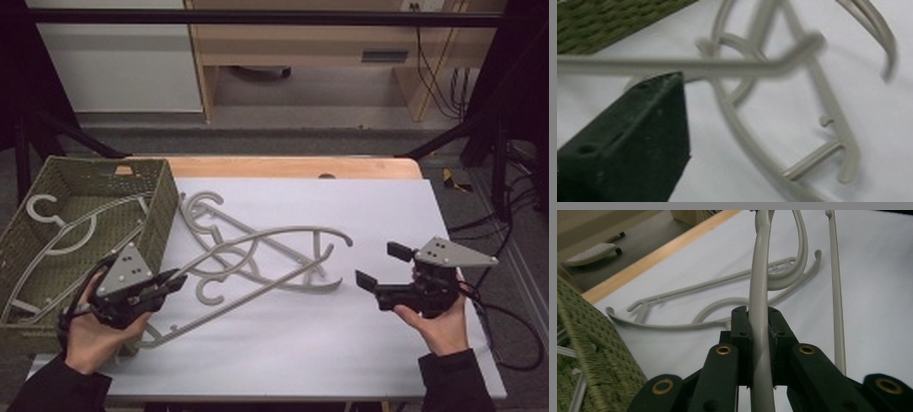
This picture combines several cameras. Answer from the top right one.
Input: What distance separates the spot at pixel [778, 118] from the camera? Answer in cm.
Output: 32.8 centimetres.
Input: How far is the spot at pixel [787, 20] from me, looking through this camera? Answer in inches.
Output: 17.1 inches.
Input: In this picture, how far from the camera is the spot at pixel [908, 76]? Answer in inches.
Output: 12.9 inches.
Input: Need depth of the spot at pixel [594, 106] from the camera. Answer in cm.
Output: 39.7 centimetres.
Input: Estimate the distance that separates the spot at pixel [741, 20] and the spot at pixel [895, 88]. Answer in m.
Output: 0.210 metres.
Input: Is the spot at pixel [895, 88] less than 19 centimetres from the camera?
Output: No.
